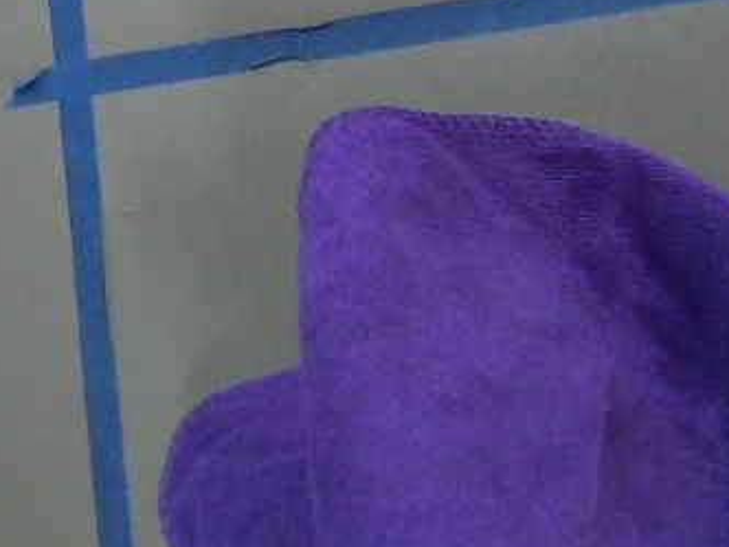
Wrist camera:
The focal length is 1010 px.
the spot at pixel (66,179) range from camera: 27.4cm
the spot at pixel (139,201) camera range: 27.0cm
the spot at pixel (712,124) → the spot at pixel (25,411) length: 19.3cm
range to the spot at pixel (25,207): 27.7cm
